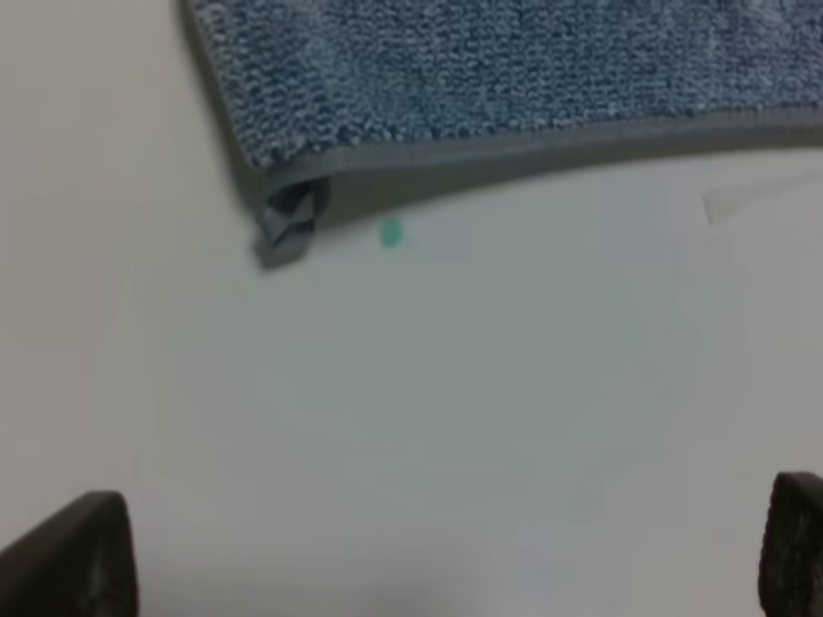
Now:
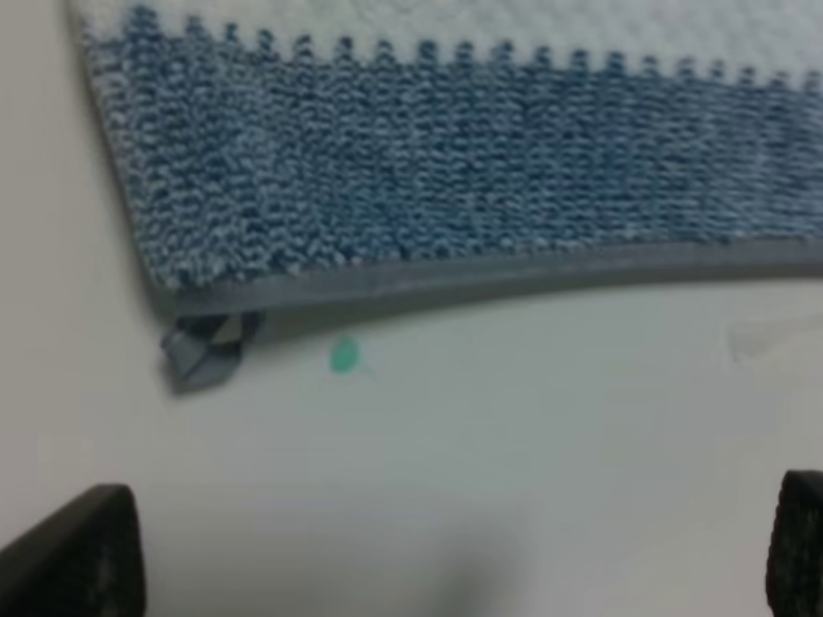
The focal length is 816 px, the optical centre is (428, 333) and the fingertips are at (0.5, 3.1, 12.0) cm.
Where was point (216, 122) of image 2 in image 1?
[290, 33]
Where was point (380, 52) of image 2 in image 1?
out of view
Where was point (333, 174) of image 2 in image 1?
[376, 74]
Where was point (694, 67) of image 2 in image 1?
out of view
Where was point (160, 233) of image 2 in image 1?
[255, 121]
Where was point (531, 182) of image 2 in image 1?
[530, 74]
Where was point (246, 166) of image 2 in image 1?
[315, 65]
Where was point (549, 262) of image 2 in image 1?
[548, 138]
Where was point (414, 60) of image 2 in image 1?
out of view
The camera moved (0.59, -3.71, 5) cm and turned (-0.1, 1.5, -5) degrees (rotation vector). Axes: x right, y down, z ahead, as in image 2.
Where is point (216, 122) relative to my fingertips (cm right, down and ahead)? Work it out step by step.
Same point in image 1: (290, 33)
Lens distortion: small
With the camera's turn undone = (290, 33) rotated by (0.1, -1.5, 5) degrees = (295, 18)
Shift in y = 18 − 122 = -104 px
Pixels from centre = 18 − 333 = -315 px
Depth = (focal length × move down − pixels from centre × move ahead) ÷ shift = (816 × (-3.71) − (-315) × 5) ÷ (-104) = (-3027.36 − (-1575)) ÷ (-104) = -1452.36 ÷ (-104) = 14.0 cm
Right of the camera = (x − centre x) × depth ÷ focal length = (216 − 428) × 14.0 ÷ 816 = -3.6 cm
Down from the camera = (y − centre y) × depth ÷ focal length = (122 − 333) × 14.0 ÷ 816 = -3.6 cm
From the fingertips = (right, down, depth) − fingertips = (-3.6, -3.6, 14.0) − (0.5, 3.1, 12.0) = (-4.1, -6.7, 2.0) cm
Would closing now pinch that exact spot? no
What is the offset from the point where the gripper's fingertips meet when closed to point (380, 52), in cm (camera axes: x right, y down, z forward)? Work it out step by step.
Same point in image 1: out of view, so can't triangulate
Depth by eye ≈ 16.5 cm
Right of the camera = (x − centre x) × depth ÷ focal length = (380 − 428) × 16.5 ÷ 816 = -1.0 cm
Down from the camera = (y − centre y) × depth ÷ focal length = (52 − 333) × 16.5 ÷ 816 = -5.7 cm
From the fingertips = (right, down, depth) − fingertips = (-1.0, -5.7, 16.5) − (0.5, 3.1, 12.0) = (-1.5, -8.8, 4.5) cm
Would closing now pinch that exact spot? no
